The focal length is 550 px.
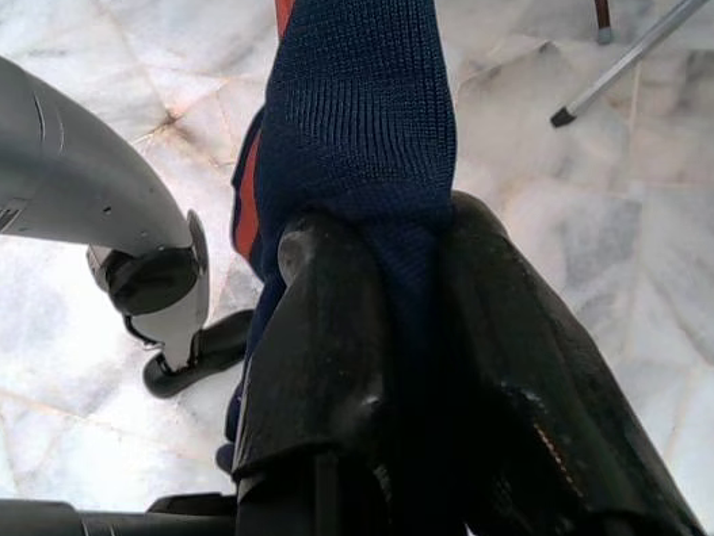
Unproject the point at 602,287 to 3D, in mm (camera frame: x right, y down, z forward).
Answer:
(370, 29, 832)

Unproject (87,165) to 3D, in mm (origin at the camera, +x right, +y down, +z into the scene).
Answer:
(-166, -63, 327)

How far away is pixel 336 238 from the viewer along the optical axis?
0.074 metres

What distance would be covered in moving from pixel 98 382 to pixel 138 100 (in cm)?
53.7

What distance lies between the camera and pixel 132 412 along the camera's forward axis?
766mm

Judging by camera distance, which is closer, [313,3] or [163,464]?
[313,3]

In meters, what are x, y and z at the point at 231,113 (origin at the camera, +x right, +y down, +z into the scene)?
(-0.233, -0.287, 0.993)

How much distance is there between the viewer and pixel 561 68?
101.1 cm

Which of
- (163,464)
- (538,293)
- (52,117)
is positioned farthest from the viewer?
(163,464)

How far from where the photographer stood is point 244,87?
1.018 m

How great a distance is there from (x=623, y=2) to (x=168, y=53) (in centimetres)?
90.9

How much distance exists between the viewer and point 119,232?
38.3 centimetres

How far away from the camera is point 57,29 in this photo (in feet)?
3.637

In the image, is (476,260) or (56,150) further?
(56,150)

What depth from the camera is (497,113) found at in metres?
0.972

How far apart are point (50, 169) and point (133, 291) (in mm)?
154

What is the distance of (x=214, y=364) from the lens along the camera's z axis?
0.763 m

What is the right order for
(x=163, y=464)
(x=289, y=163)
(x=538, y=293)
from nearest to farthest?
(x=538, y=293)
(x=289, y=163)
(x=163, y=464)

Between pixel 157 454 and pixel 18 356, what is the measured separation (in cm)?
27.6

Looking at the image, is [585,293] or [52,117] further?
[585,293]

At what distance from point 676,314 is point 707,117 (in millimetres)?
386

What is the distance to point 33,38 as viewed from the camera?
3.598ft

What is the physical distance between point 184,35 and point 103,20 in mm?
192
